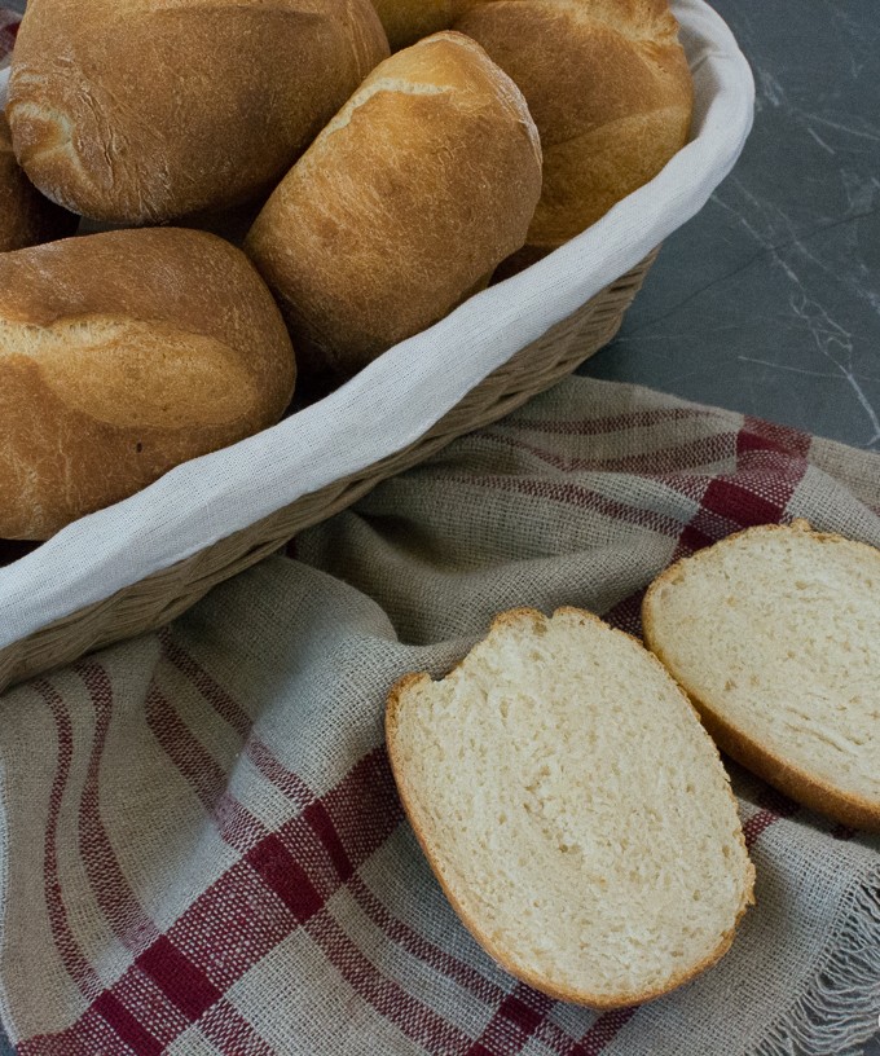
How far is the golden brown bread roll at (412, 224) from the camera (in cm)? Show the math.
Endpoints: (284, 318), (518, 87)
True size ≈ 8.9 cm
Size in the image = √((518 - 284)² + (318 - 87)²) = 329 px
Focal length ≈ 2000 px
Distance from the camera = focal length × true size / size in the image = 2000 × 8.9 / 329 = 54.1 cm
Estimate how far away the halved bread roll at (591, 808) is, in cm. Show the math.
Endpoints: (500, 615), (684, 984)
True size ≈ 10.9 cm
Size in the image = √((684 - 500)² + (984 - 615)²) = 412 px
Distance from the camera = focal length × true size / size in the image = 2000 × 10.9 / 412 = 52.9 cm
